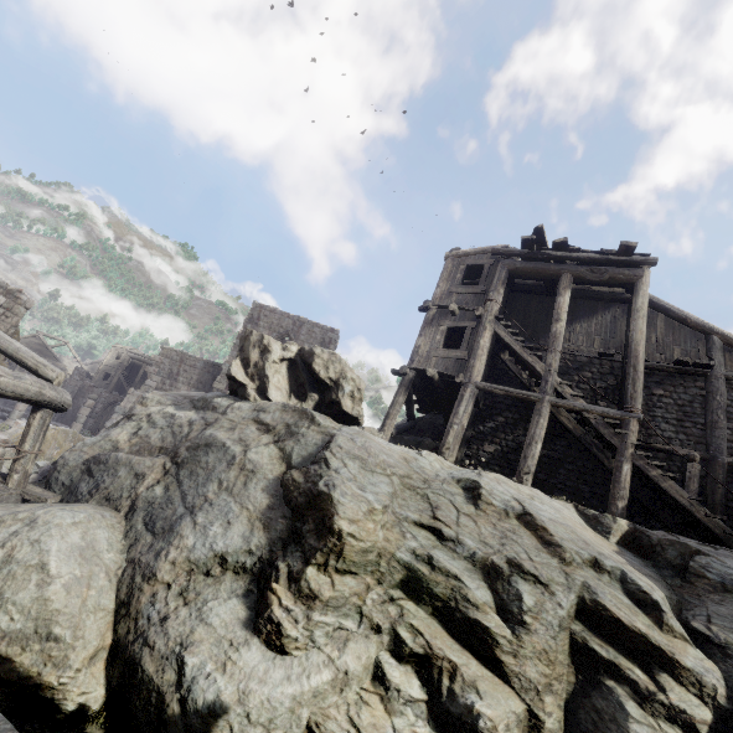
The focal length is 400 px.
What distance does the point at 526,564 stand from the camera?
6423mm

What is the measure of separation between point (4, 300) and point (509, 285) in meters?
18.0

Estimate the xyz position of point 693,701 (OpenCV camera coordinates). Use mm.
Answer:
(4670, 4783, 5579)

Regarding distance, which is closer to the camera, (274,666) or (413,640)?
(274,666)

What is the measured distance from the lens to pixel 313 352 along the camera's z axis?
1070 centimetres

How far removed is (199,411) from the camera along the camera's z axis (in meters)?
11.0

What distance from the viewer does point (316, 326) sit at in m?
26.4

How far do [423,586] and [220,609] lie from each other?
10.3 feet

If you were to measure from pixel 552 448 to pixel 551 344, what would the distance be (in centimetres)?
363

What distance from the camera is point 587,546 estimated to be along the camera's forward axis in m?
7.31

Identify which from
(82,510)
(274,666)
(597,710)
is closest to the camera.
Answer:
(274,666)

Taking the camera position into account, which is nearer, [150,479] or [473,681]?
[473,681]

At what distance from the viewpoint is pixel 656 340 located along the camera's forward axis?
14124 millimetres

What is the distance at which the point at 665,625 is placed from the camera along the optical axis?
6.18 metres

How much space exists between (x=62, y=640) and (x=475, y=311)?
44.0 ft

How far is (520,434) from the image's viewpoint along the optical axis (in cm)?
1417

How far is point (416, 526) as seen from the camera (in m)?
7.09

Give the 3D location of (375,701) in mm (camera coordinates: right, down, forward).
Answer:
(119, 4578, 5348)

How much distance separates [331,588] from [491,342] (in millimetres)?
11248

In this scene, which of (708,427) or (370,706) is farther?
(708,427)

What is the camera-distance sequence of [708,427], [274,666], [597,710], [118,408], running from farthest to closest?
[118,408] → [708,427] → [597,710] → [274,666]

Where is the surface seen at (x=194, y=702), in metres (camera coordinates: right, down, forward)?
(-2.14, 4.18, 4.87)

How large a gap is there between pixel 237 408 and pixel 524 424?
997cm
